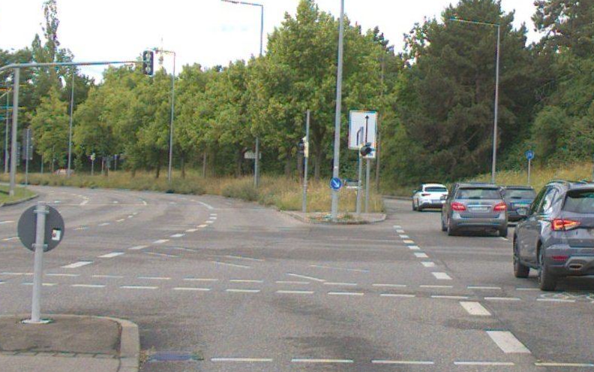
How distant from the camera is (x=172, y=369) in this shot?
32.3 ft

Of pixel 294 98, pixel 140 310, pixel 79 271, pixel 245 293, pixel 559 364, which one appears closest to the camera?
pixel 559 364

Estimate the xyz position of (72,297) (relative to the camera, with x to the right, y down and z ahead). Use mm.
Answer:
(-2763, 1307, 15276)

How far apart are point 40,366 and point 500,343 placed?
4.25 metres

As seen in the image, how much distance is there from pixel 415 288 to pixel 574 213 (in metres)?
2.48

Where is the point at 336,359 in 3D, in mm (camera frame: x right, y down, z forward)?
(334, 1387, 10199)

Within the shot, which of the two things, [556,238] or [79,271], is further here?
[79,271]

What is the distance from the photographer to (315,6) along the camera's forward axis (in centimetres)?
6358

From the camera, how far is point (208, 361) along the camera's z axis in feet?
34.0

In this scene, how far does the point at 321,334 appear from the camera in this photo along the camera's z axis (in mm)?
11646

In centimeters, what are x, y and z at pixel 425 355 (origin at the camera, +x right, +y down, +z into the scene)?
(112, 139, 1046)

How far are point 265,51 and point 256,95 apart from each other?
3.56m

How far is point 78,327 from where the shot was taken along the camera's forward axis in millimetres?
11070

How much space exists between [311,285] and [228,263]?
5095 millimetres

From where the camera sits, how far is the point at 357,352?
10601 mm

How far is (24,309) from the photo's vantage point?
44.6 ft

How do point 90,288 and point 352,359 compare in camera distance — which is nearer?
point 352,359

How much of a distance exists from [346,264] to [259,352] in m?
12.0

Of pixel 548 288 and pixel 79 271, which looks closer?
pixel 548 288

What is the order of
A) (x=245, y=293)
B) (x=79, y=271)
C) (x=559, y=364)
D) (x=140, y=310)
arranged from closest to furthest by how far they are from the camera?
(x=559, y=364)
(x=140, y=310)
(x=245, y=293)
(x=79, y=271)

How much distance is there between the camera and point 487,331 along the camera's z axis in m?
12.2

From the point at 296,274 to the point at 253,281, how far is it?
5.56 feet

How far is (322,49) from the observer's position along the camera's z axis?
62.1 m
